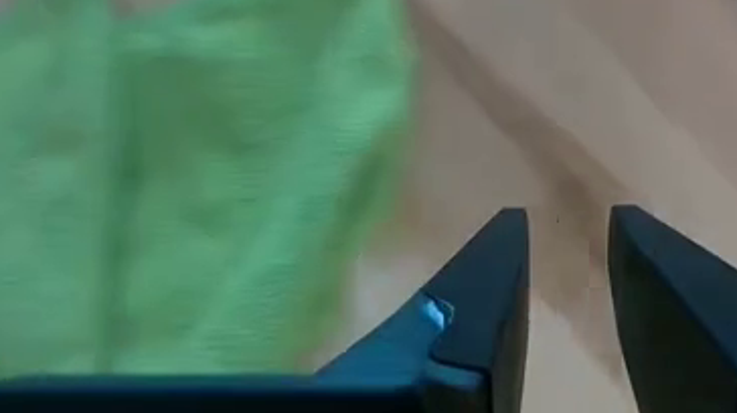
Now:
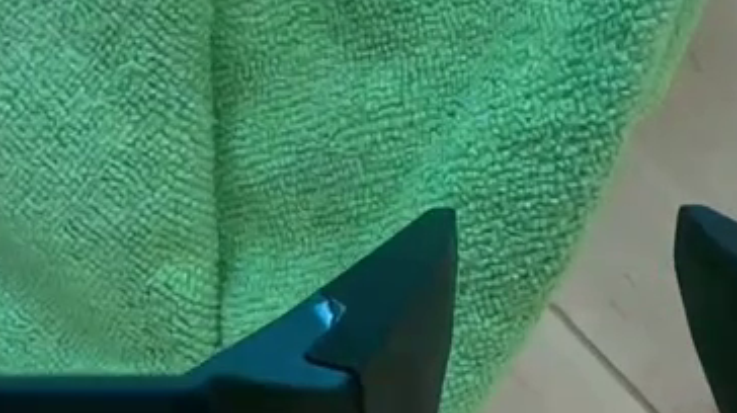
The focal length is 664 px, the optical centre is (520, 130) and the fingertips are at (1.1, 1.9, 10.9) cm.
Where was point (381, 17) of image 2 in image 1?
[215, 215]
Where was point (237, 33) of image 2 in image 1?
[133, 225]
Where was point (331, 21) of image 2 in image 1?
[187, 218]
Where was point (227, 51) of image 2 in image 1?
[125, 234]
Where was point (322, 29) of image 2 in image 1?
[182, 222]
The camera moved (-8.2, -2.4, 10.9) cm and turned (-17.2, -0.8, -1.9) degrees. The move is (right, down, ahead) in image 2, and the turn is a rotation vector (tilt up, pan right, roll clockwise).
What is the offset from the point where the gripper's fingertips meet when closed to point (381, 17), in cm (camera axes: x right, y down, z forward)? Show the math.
In image 1: (215, 215)
Lens distortion: small
With the camera's turn undone = (215, 215) rotated by (17.2, 0.8, 1.9) degrees = (224, 4)
Shift in x = 224 - 381 = -157 px
Pixels from centre = 224 - 520 = -296 px
Depth = (focal length * move right - pixels from centre * move ahead) / shift = (664 * (-8.2) - (-296) * 10.9) / (-157) = (-5444.8 - (-3226.4)) / (-157) = -2218.4 / (-157) = 14.1 cm
Right of the camera = (x - centre x) * depth / focal length = (381 - 520) * 14.1 / 664 = -3.0 cm
Down from the camera = (y - centre y) * depth / focal length = (17 - 130) * 14.1 / 664 = -2.4 cm
From the fingertips = (right, down, depth) - fingertips = (-3.0, -2.4, 14.1) - (1.1, 1.9, 10.9) = (-4.1, -4.3, 3.2) cm
Is that point where the fingertips would close? no
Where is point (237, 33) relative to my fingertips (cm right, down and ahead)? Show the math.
In image 1: (133, 225)
Lens distortion: small
With the camera's turn undone = (133, 225) rotated by (17.2, 0.8, 1.9) degrees = (144, 11)
Shift in x = 144 - 237 = -93 px
Pixels from centre = 144 - 520 = -376 px
Depth = (focal length * move right - pixels from centre * move ahead) / shift = (664 * (-8.2) - (-376) * 10.9) / (-93) = (-5444.8 - (-4098.4)) / (-93) = -1346.4 / (-93) = 14.5 cm
Right of the camera = (x - centre x) * depth / focal length = (237 - 520) * 14.5 / 664 = -6.2 cm
Down from the camera = (y - centre y) * depth / focal length = (33 - 130) * 14.5 / 664 = -2.1 cm
From the fingertips = (right, down, depth) - fingertips = (-6.2, -2.1, 14.5) - (1.1, 1.9, 10.9) = (-7.3, -4.0, 3.6) cm
Is that point where the fingertips would close? no
